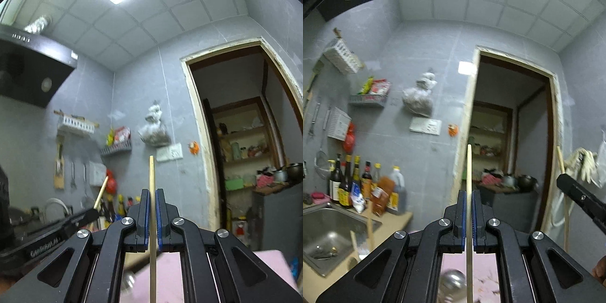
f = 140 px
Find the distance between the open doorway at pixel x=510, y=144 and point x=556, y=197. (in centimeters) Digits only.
133.8

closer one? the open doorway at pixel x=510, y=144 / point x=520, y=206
point x=520, y=206

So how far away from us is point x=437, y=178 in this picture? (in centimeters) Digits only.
78.2

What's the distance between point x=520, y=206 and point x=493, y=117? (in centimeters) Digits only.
152.3

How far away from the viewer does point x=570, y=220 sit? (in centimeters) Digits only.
66.9

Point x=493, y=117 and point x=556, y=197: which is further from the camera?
point x=493, y=117

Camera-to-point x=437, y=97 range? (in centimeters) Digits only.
83.0

